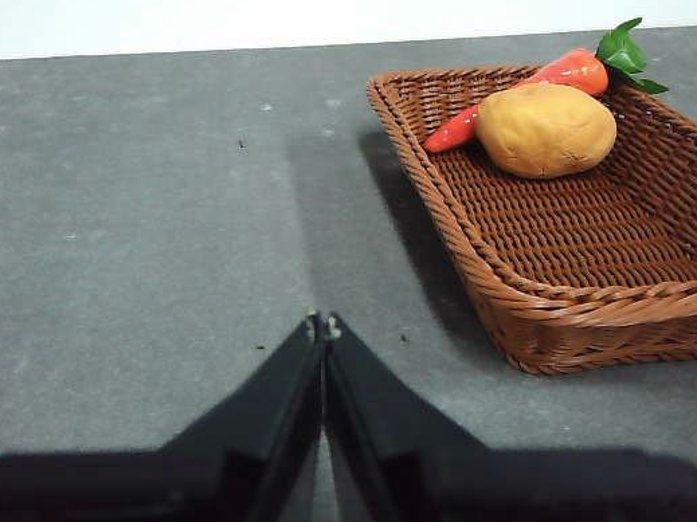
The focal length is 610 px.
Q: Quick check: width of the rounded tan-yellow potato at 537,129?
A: It's about 8.9 cm across.
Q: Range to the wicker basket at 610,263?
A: 34.8 cm, roughly.
